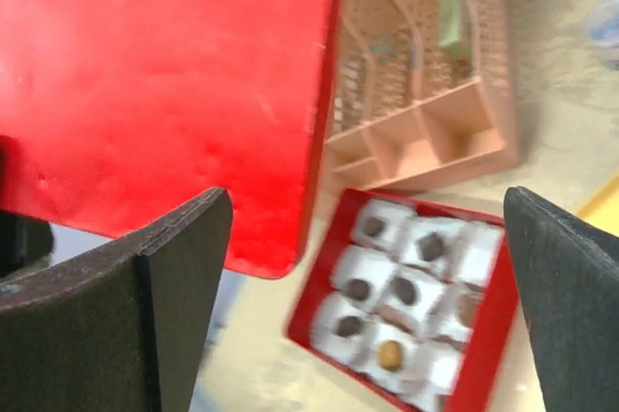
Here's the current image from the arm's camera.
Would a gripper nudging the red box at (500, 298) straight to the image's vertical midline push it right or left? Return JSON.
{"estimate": "left"}
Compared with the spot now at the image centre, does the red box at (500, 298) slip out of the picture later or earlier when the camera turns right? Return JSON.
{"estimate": "later"}
